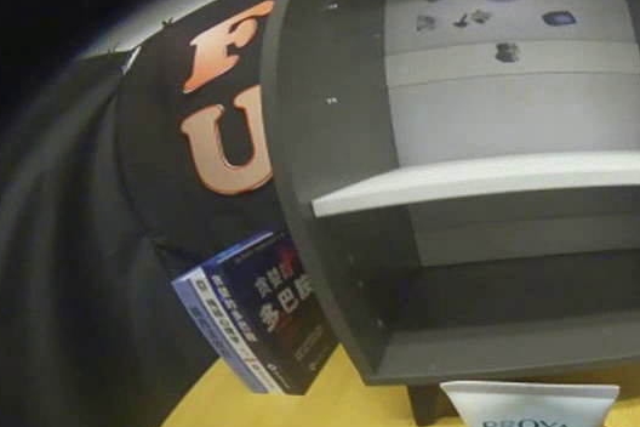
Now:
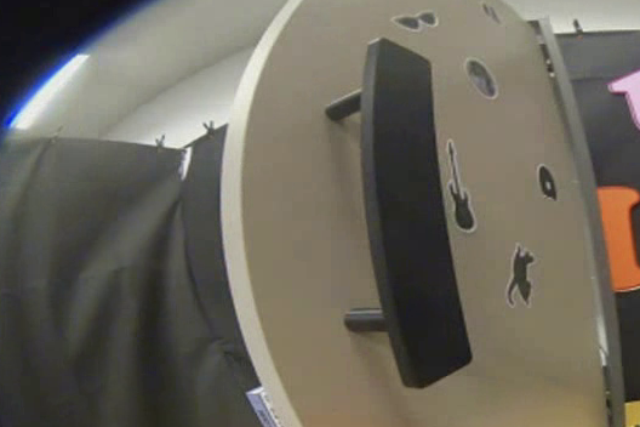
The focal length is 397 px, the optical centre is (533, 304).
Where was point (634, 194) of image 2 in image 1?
out of view
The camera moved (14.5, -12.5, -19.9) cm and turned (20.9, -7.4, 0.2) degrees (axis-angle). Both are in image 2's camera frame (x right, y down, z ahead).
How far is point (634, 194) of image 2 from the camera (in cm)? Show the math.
In image 1: out of view, so can't triangulate
Depth by eye ≈ 95.8 cm
